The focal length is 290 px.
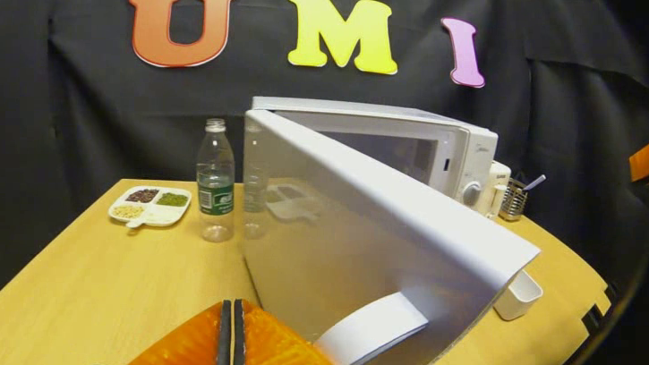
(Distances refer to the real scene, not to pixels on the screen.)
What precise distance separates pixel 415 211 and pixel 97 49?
86.2 centimetres

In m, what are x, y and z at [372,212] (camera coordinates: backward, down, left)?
(-0.138, 0.016, -0.024)

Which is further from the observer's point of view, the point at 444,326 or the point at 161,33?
the point at 161,33

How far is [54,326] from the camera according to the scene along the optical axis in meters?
0.177

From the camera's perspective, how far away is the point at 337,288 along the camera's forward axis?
16.6 cm

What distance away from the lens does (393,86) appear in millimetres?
869

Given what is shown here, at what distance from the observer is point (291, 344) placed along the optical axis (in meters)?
0.099

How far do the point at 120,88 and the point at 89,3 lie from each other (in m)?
0.343

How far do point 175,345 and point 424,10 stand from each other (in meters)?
1.159

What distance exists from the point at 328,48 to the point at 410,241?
82.4 centimetres

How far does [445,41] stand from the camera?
2.795 ft

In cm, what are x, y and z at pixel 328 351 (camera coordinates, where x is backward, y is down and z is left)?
(-10.1, 7.9, -0.7)

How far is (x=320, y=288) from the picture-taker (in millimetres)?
185

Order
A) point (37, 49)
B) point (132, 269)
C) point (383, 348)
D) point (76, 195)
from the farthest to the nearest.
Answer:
point (76, 195), point (37, 49), point (132, 269), point (383, 348)

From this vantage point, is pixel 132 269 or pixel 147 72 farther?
pixel 147 72

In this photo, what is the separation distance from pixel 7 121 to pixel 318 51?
0.899 metres

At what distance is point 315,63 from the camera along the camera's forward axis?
0.784m

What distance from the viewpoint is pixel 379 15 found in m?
0.795

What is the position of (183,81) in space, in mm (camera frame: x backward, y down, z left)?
(-656, -313, 362)

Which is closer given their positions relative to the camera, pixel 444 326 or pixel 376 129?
pixel 444 326

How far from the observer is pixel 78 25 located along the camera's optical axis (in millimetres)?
453

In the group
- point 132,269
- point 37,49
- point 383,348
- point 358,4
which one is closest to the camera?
point 383,348

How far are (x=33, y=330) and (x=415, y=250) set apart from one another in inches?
15.60
